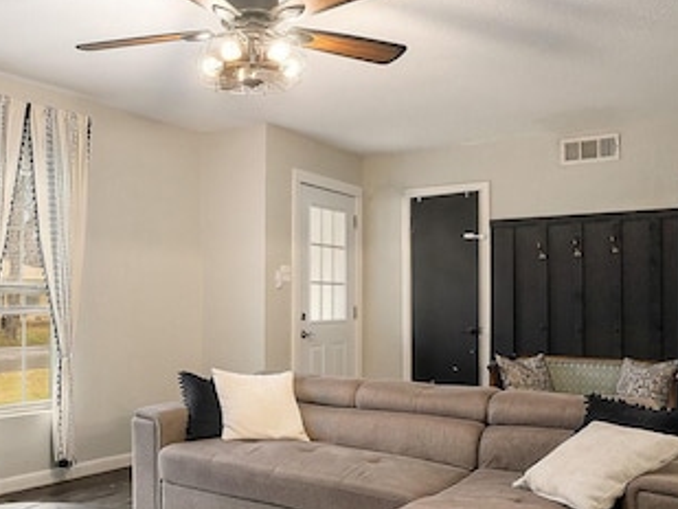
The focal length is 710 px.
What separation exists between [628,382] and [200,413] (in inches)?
127

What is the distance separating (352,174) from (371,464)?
3788 millimetres

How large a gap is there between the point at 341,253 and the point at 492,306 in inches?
53.5

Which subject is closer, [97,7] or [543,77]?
[97,7]

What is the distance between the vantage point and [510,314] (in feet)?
20.5

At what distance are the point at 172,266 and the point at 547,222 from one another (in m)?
3.05

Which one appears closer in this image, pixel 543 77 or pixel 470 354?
pixel 543 77

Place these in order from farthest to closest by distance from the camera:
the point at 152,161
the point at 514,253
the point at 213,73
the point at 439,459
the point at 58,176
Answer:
the point at 514,253, the point at 152,161, the point at 58,176, the point at 439,459, the point at 213,73

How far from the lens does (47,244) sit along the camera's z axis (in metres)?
4.31

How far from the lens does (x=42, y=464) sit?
14.3 feet

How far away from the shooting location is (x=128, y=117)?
5.10 m

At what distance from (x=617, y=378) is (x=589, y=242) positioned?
3.48ft

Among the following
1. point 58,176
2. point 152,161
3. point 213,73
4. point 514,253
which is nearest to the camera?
point 213,73

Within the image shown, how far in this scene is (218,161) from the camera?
18.8ft

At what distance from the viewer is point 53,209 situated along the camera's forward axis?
4.40 m

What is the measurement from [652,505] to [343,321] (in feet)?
13.3

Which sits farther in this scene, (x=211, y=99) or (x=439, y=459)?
(x=211, y=99)

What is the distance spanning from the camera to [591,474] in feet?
8.99

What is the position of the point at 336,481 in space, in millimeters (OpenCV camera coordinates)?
(-19, 993, 3123)

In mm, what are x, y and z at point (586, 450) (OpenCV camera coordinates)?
(914, 746, 2874)

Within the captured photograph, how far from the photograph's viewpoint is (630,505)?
2673 millimetres

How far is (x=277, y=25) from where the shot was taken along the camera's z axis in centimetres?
281

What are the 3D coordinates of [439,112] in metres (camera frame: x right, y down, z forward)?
(0.70, -1.03, 5.44)
